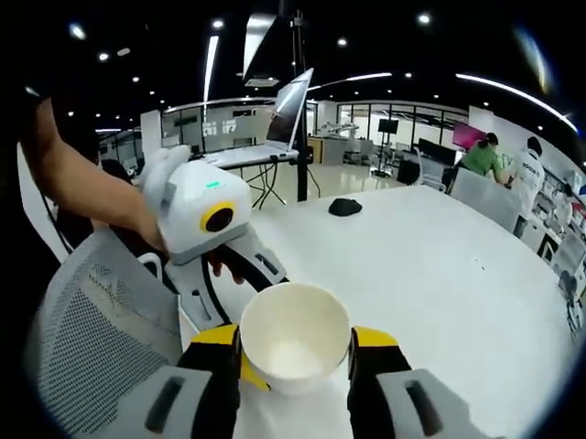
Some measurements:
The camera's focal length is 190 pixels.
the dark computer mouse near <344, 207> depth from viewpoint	20 inches
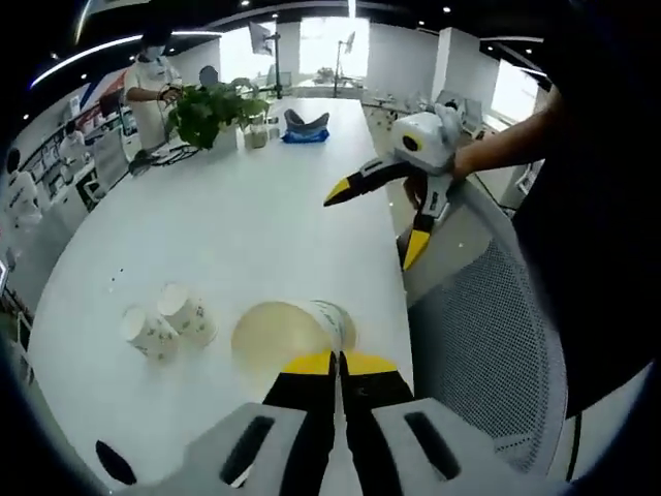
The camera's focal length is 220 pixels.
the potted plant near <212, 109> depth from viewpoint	20 inches
